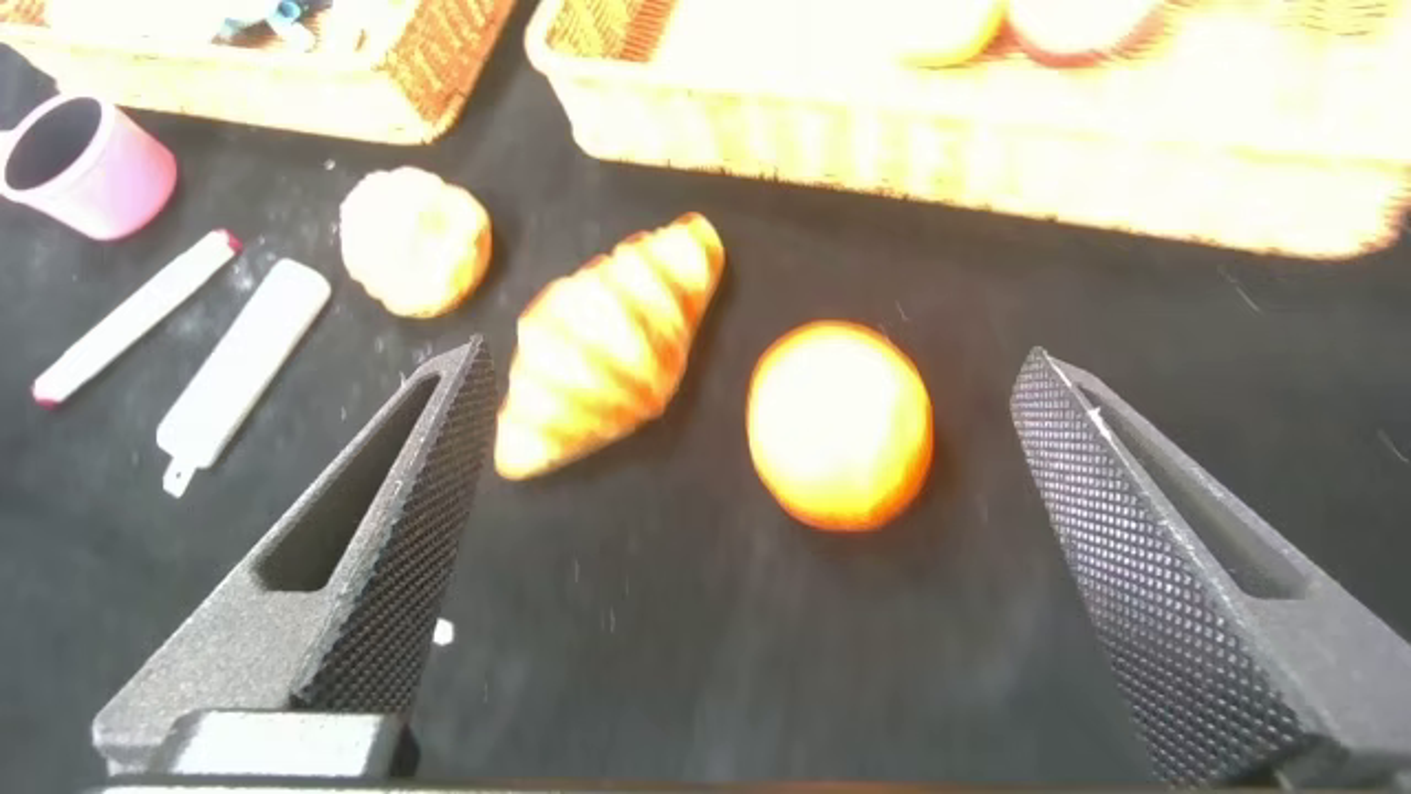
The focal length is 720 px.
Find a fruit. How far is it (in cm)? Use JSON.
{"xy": [841, 404], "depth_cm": 25.9}
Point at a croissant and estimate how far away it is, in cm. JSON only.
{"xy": [609, 323], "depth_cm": 32.3}
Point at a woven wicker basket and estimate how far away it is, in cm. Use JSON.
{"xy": [380, 84], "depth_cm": 41.8}
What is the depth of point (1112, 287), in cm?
31.9
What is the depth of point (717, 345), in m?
0.357
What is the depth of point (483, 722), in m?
0.316
